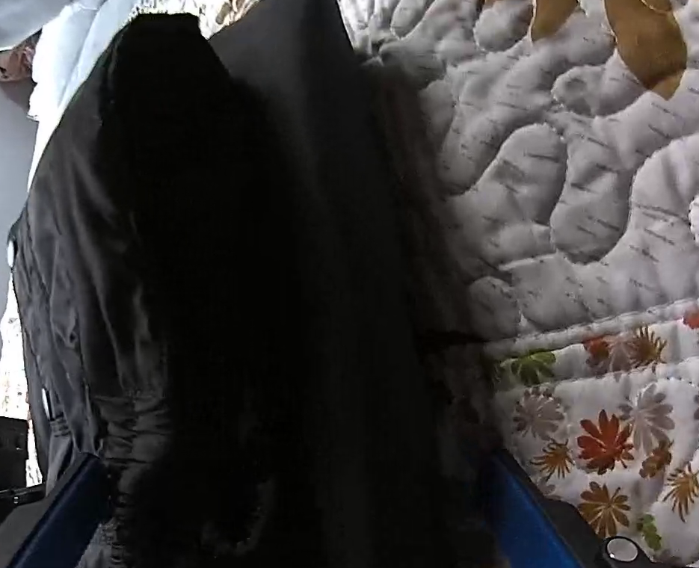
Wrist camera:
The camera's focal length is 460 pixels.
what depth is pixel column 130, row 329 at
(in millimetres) 108 mm
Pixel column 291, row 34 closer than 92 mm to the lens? no
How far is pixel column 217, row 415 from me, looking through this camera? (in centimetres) 10.6 cm
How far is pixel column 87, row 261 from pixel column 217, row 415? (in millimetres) 56 mm
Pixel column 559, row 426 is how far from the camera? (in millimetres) 103 mm
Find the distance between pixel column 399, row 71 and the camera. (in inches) 6.0 in
